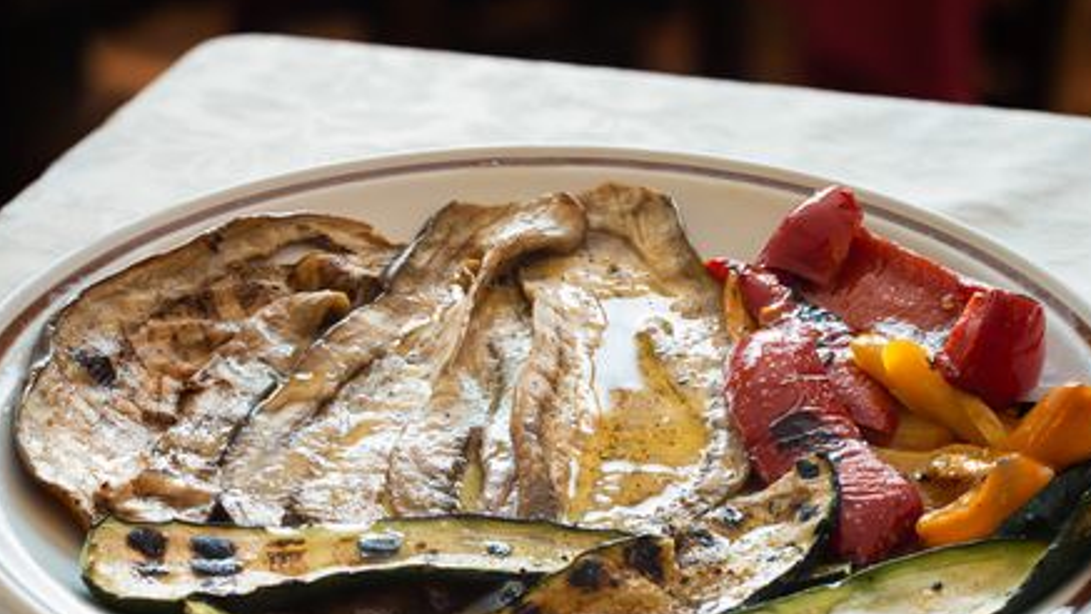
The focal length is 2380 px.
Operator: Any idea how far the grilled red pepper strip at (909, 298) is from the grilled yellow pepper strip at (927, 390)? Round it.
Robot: 0.04m.
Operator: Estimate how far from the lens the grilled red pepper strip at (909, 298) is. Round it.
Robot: 0.54m.
